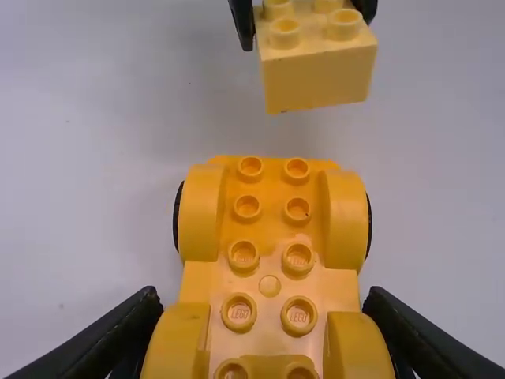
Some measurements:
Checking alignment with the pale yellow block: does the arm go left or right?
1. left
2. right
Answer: 2. right
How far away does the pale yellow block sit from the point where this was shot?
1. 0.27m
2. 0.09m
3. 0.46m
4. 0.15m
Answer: 2. 0.09m
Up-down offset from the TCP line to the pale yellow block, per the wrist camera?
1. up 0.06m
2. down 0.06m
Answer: 1. up 0.06m
